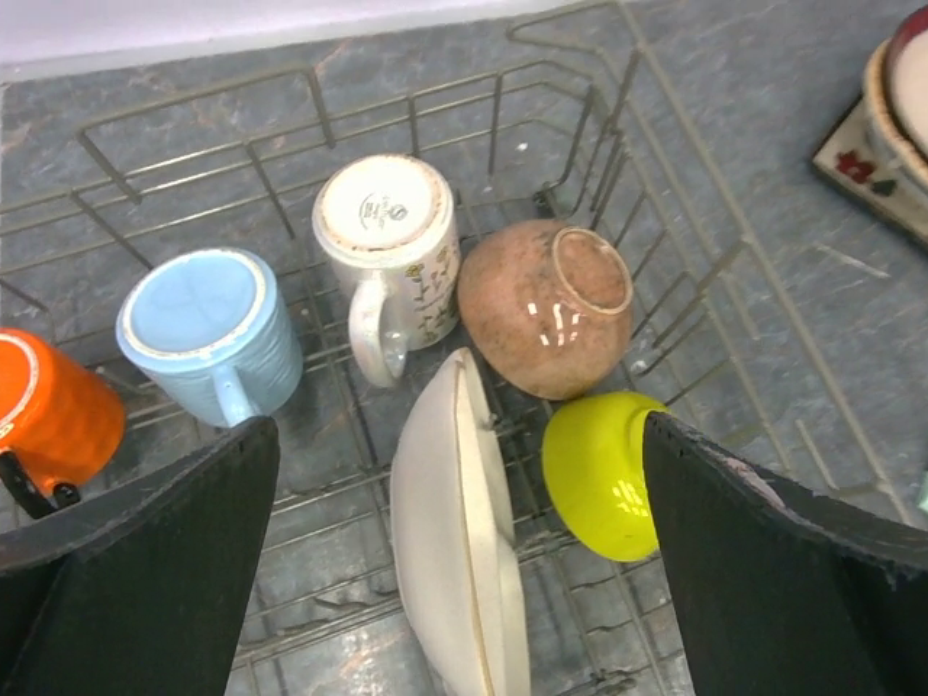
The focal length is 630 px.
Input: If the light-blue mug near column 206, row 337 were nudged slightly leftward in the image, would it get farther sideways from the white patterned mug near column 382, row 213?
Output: yes
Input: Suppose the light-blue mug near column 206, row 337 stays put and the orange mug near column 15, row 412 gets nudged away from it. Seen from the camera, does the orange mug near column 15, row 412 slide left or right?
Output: left
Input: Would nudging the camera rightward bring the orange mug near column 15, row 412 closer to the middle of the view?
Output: no
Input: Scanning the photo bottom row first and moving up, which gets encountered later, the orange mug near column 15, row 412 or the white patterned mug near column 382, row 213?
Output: the white patterned mug
